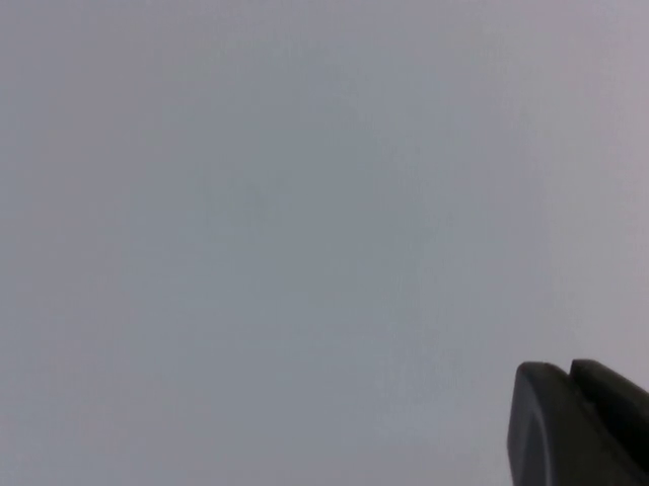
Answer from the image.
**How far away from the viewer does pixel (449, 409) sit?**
0.386 meters.

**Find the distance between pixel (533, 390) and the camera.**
0.100 meters.

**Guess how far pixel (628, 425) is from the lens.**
0.089 meters.

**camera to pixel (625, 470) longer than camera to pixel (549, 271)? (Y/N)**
N.

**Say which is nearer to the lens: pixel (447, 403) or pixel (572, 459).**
Pixel (572, 459).

